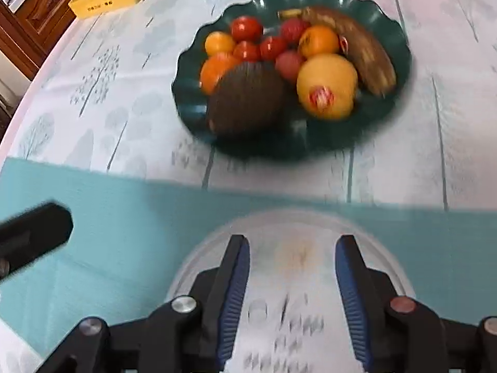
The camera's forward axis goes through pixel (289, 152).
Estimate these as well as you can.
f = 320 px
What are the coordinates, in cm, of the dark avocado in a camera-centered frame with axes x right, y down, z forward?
(-3.4, -4.8, 24.7)
